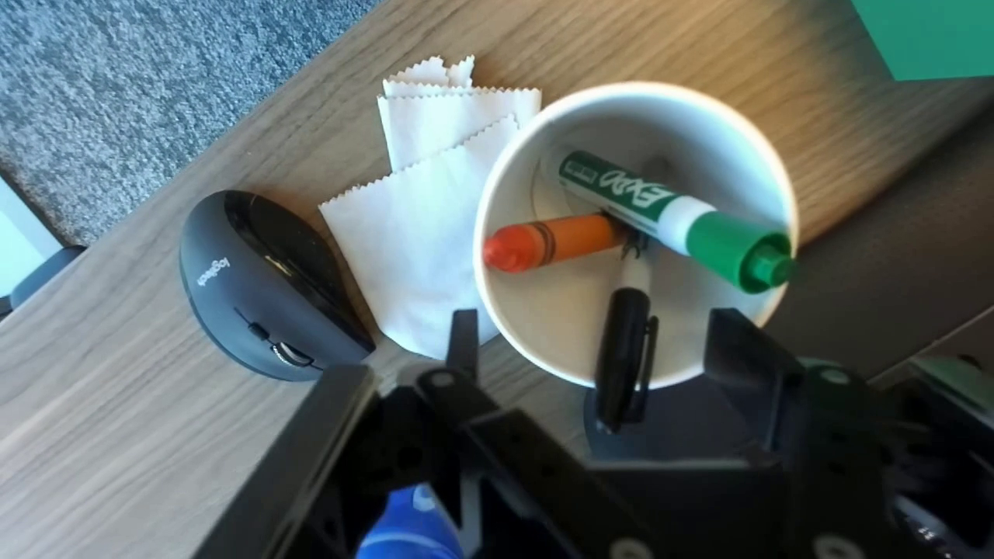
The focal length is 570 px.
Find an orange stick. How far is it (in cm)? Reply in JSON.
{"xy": [570, 237], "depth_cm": 18.7}
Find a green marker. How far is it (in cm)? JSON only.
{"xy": [659, 214], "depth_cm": 17.2}
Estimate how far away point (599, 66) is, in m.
0.25
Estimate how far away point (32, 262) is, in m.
1.10
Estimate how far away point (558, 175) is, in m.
0.22
